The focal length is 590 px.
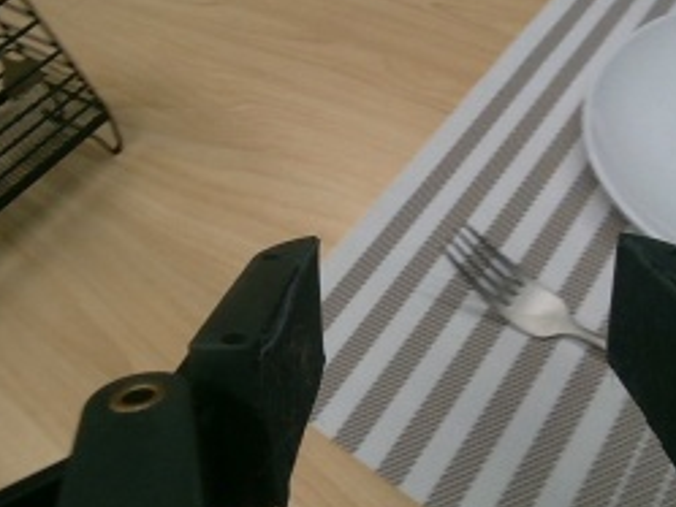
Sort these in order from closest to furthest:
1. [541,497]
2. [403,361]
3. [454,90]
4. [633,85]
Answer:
[541,497], [403,361], [633,85], [454,90]

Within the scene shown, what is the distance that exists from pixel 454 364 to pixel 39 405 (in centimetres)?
18.9

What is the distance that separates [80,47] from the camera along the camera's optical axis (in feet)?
1.49

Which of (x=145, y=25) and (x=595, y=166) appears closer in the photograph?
(x=595, y=166)

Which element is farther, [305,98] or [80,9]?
[80,9]

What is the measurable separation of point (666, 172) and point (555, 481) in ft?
0.51

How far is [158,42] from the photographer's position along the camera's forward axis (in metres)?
0.43

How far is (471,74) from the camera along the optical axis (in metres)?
0.34

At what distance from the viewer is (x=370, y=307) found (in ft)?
0.89

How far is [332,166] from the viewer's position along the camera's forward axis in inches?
12.84

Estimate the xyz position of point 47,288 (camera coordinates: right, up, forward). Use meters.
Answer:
(-0.148, -0.018, 0.327)

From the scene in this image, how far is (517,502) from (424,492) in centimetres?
3.4

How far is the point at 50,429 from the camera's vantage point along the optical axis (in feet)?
0.92

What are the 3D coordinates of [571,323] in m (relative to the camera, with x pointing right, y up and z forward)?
(0.099, -0.030, 0.239)

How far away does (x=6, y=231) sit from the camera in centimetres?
36.0

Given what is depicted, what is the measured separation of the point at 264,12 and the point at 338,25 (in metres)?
0.06

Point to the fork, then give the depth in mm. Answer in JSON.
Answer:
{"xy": [517, 291], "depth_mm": 251}

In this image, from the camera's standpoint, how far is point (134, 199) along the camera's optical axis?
349 millimetres
